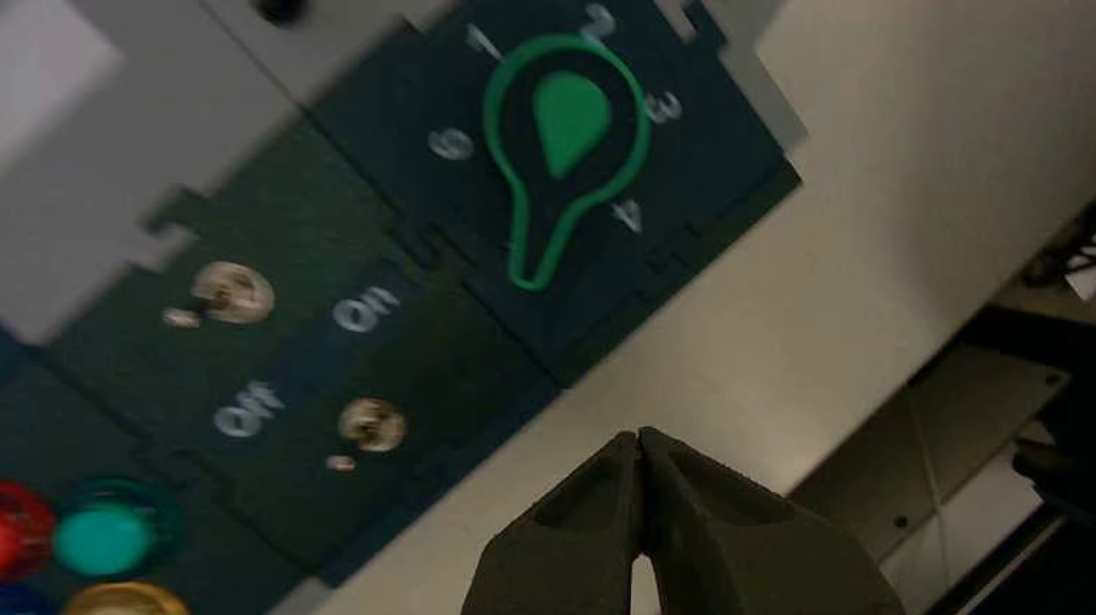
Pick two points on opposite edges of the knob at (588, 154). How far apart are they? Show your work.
Actual size ≈ 4.0 cm
Opposite edges: (498, 170), (649, 144)
Size in the image = √((649 − 498)² + (170 − 144)²) = 153 px
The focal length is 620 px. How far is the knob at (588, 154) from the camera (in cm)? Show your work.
Depth = focal length × actual size / size in the image = 620 × 4.0 / 153 = 16.2 cm
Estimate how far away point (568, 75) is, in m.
0.155
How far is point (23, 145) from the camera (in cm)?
15.8
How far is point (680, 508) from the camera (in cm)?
9.7
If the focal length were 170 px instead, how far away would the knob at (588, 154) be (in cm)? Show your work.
Depth = focal length × actual size / size in the image = 170 × 4.0 / 153 = 4.4 cm
